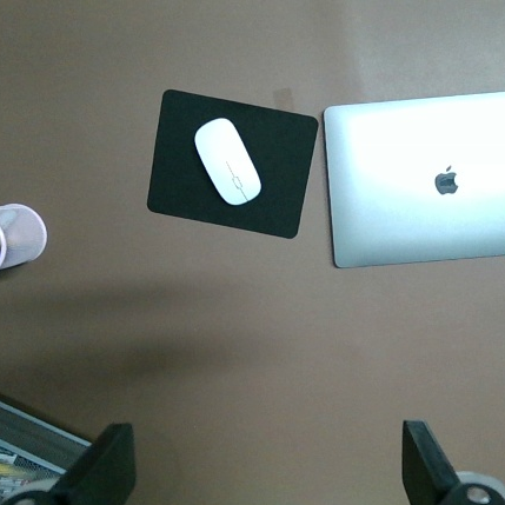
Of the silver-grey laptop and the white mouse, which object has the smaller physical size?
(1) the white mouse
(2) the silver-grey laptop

1

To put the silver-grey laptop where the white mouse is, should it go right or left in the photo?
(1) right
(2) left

2

